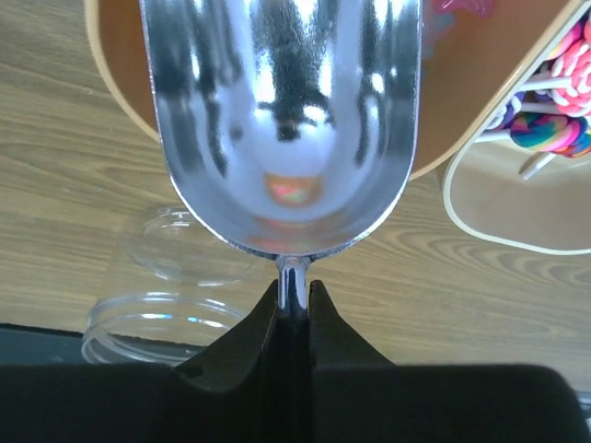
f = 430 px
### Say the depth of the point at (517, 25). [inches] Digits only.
4.2

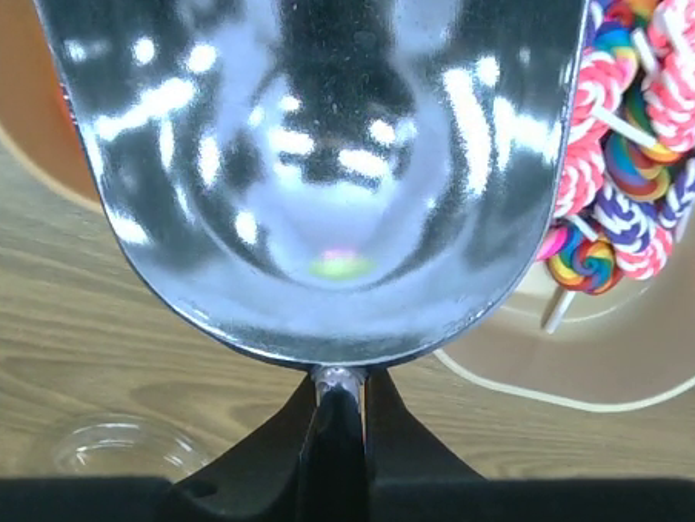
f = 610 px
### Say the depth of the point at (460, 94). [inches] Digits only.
3.3

